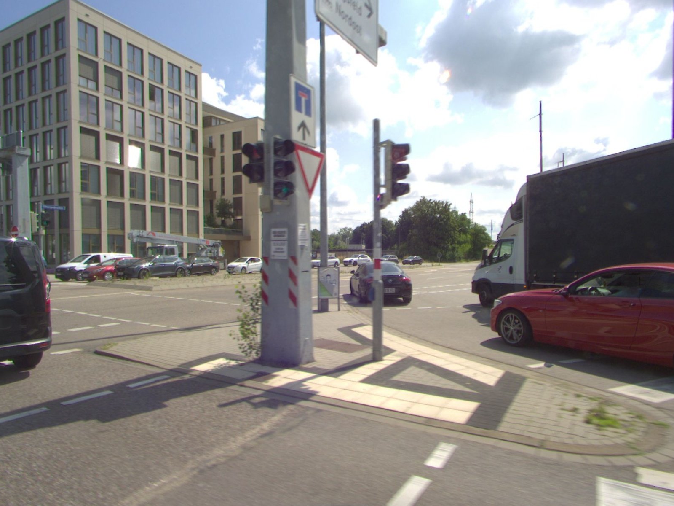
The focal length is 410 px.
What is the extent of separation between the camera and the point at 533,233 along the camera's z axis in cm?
1109

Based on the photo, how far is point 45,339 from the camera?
5.36 meters

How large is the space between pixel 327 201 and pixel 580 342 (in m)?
7.87

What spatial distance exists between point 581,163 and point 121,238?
159ft

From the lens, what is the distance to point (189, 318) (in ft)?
35.6

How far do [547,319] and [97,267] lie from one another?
1022 inches

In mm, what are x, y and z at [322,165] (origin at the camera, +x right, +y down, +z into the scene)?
(-227, -1307, 6487)

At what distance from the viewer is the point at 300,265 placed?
19.2 ft

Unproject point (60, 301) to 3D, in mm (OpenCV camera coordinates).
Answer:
(-3744, 635, 5623)

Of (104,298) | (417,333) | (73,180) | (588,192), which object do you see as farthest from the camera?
(73,180)

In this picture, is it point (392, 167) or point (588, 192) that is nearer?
point (392, 167)

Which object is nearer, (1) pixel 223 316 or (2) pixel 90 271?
(1) pixel 223 316

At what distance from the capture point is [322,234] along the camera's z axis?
480 inches

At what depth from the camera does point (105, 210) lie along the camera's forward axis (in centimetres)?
4507

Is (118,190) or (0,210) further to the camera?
(0,210)

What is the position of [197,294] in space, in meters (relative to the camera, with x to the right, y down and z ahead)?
(-5.62, 1.60, 16.68)

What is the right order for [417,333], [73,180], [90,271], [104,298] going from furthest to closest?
[73,180] → [90,271] → [104,298] → [417,333]

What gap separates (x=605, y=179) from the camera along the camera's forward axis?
9.29 metres

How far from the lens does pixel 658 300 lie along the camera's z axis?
17.5ft

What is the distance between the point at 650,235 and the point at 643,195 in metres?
0.79

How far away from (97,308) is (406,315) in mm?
9073

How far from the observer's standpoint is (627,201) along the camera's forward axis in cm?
874

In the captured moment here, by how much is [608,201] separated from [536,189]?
2.01 meters
